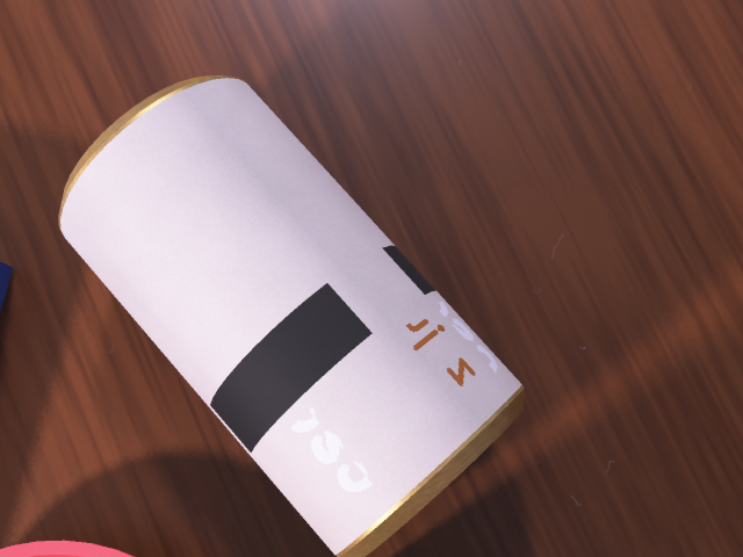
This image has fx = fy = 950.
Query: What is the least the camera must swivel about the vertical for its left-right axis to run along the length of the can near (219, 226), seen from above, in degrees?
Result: 49
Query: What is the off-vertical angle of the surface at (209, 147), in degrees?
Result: 68
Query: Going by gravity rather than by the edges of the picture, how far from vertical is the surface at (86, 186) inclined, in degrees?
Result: 57
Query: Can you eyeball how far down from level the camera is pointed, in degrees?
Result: 80
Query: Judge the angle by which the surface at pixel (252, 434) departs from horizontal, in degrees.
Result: 57
